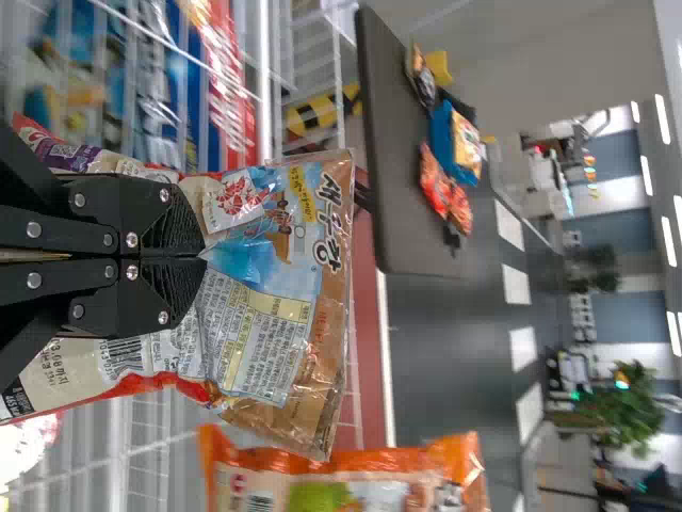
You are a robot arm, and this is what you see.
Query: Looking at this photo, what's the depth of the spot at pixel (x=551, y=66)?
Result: Approximately 5.2 ft.
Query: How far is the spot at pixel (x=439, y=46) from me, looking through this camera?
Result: I'd estimate 5.2 ft.
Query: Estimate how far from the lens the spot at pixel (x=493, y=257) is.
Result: 17.6 ft from the camera.
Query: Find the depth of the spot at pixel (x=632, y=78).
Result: About 5.5 ft from the camera.
